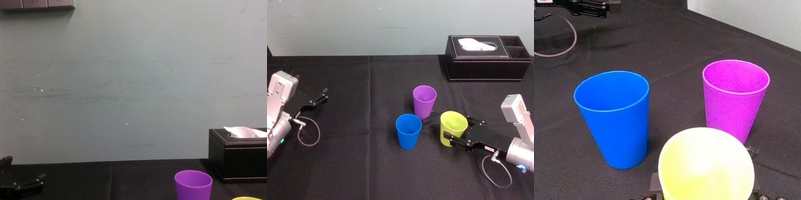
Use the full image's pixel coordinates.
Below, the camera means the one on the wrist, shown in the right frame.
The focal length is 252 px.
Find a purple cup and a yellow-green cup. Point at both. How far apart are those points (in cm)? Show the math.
Purple cup: pixel (734, 97), depth ≈ 21.5 cm
Yellow-green cup: pixel (703, 174), depth ≈ 18.7 cm
Difference across the image ≈ 6.5 cm
Depth difference = 21.5 - 18.7 = 2.8 cm
Total distance = sqrt(difference across the image^2 + depth difference^2) = sqrt(6.5^2 + 2.8^2) = 7.1 cm
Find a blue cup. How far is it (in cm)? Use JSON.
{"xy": [613, 116], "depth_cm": 19.5}
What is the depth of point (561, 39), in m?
0.50
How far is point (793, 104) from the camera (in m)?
0.34
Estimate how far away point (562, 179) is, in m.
0.24
